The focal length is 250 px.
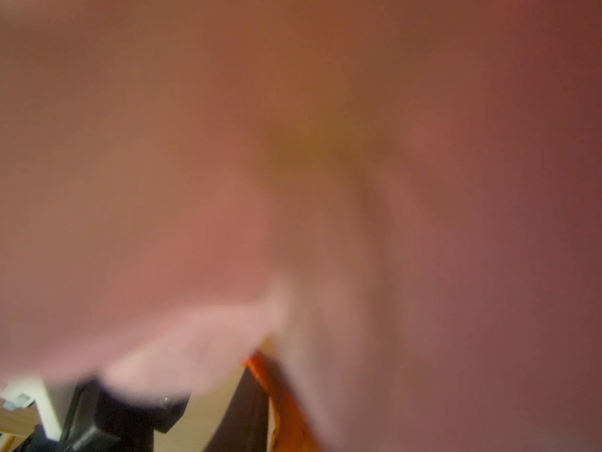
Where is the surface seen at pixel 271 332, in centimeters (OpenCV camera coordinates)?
(-1.2, 3.9, 10.1)

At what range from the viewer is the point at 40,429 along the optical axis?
6.28 inches

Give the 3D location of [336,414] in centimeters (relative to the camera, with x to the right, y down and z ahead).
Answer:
(0.9, 4.4, 6.6)

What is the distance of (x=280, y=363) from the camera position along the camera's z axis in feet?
0.288

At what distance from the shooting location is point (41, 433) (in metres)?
0.158

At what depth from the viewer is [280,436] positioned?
7.8 cm

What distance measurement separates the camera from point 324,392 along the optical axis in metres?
0.072

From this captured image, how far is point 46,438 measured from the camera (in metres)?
0.157

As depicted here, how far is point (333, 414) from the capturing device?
0.066 metres

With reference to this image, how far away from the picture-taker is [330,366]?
9.4cm

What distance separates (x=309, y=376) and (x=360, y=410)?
0.029 metres

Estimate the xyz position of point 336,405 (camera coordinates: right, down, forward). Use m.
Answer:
(0.009, 0.043, 0.068)

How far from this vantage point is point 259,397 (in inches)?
2.68
